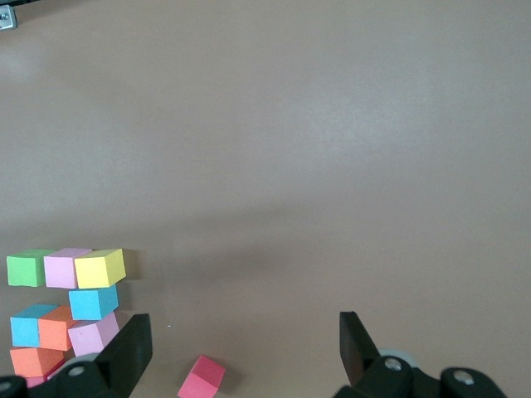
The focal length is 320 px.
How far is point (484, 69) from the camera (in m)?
0.54
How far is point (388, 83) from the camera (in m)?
0.56
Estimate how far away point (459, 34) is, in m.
0.54
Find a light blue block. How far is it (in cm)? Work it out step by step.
Pixel: (25, 322)
Opposite edges: (34, 304), (34, 347)
Span in the image = 347 − 304 = 43 px
Real span ≈ 8.8 cm
Depth = focal length × real span / span in the image = 320 × 8.8 / 43 = 65.5 cm
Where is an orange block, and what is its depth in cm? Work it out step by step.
Pixel: (54, 325)
Opposite edges: (38, 324), (68, 329)
Span in the image = √((68 − 38)² + (329 − 324)²) = 30 px
Real span ≈ 6.1 cm
Depth = focal length × real span / span in the image = 320 × 6.1 / 30 = 65.1 cm
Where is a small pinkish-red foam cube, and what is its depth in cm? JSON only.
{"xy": [202, 383], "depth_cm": 60.5}
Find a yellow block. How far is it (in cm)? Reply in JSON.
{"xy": [100, 269], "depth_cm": 59.7}
